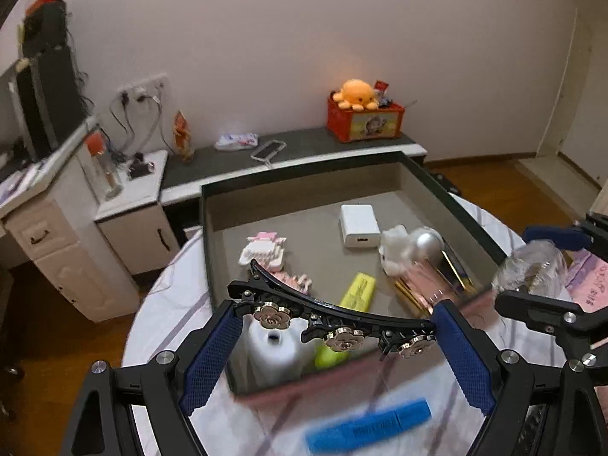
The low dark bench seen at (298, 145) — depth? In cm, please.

It's 110.9 centimetres away.

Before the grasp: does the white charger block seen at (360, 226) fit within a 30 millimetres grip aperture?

No.

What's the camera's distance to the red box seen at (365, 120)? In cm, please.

Roughly 111.0 centimetres.

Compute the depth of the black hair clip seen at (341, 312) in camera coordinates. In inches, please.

Maybe 4.1 inches.

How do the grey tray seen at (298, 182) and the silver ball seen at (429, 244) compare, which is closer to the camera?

I'd say the silver ball.

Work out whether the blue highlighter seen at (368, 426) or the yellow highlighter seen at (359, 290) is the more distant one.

Probably the yellow highlighter.

